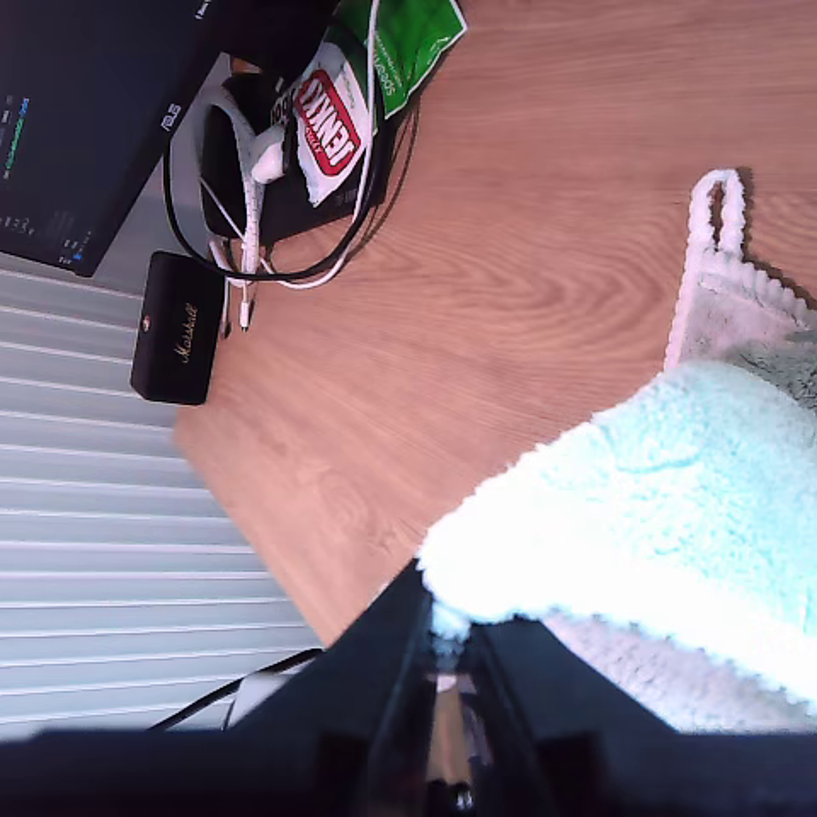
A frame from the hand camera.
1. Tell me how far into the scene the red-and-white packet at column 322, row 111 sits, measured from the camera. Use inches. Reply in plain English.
The red-and-white packet at column 322, row 111 lies at roughly 23.8 in from the camera.
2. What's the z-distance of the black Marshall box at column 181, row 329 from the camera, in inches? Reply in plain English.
The black Marshall box at column 181, row 329 appears at a camera distance of 32.5 in.
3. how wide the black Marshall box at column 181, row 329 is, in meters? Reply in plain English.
The real-world width of the black Marshall box at column 181, row 329 is close to 0.080 m.
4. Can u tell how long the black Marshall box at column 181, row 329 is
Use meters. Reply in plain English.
A ruler laid along the black Marshall box at column 181, row 329 would read about 0.157 m.
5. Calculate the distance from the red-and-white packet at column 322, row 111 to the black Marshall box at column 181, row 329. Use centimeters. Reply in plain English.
From the red-and-white packet at column 322, row 111 to the black Marshall box at column 181, row 329 it is 32.1 cm.
